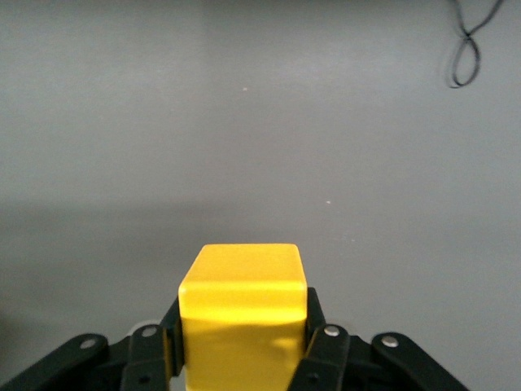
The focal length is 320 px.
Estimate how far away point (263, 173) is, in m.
0.538
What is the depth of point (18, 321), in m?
0.615
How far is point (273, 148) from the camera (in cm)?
52.7
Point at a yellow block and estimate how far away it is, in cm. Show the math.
Position in the image: (242, 292)
Endpoints: (181, 317), (305, 317)
Span in pixels = 305 - 181 = 124 px
True span ~ 4.6 cm
Distance from the camera = focal length * true span / span in pixels = 320 * 4.6 / 124 = 11.9 cm
